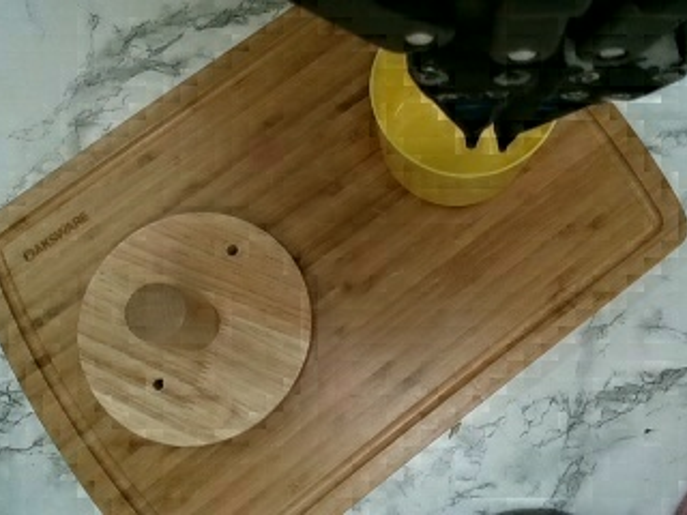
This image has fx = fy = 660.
What's the depth to the wooden cutting board located at (421,312)?
=> 429 millimetres
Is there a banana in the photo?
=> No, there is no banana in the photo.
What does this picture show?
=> A black gripper reaches over a yellow container on a wooden board, with a round wooden lid-like piece with a knob nearby and a marble-patterned surface underneath.
Give me the depth of the spot at (338,89).
=> 464 millimetres
whats closer to the camera the spot at (59,134) or the spot at (383,449)
=> the spot at (383,449)
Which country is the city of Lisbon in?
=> Lisbon is in Portugal.
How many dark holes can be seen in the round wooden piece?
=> Two holes.
